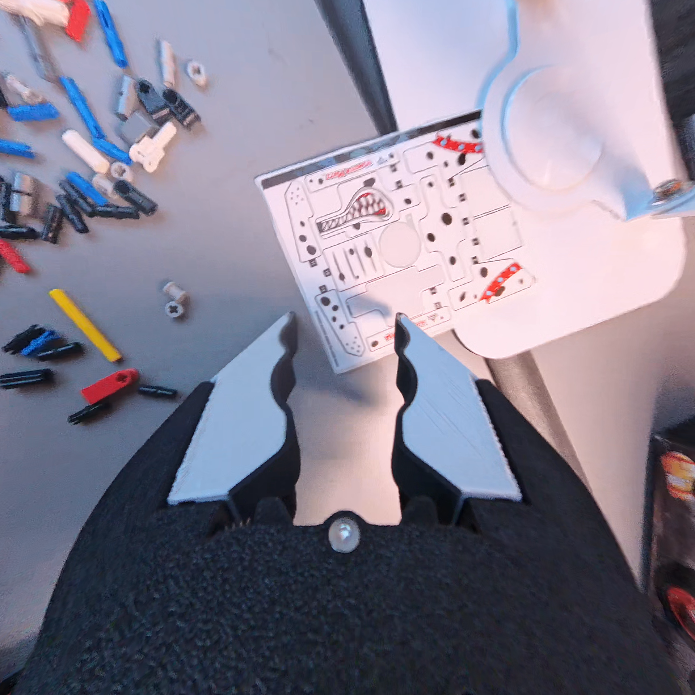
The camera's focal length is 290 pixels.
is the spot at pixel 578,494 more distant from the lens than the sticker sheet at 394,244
Nope.
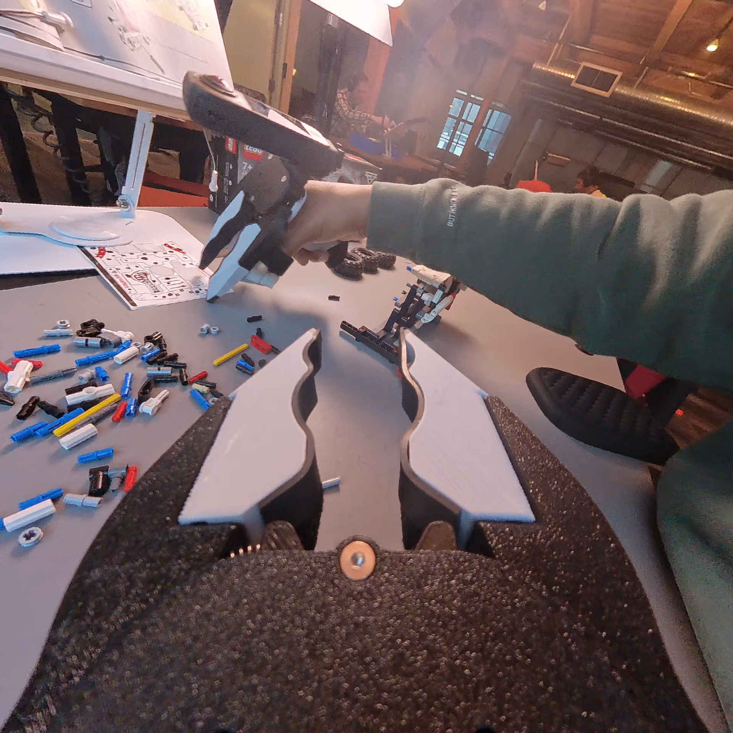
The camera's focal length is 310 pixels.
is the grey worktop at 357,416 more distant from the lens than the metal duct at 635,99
Nope.
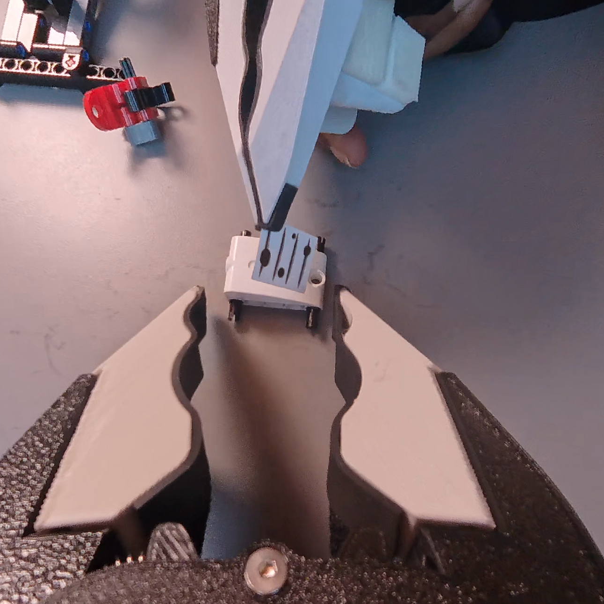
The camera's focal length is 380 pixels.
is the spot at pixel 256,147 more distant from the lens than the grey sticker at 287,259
Nope.
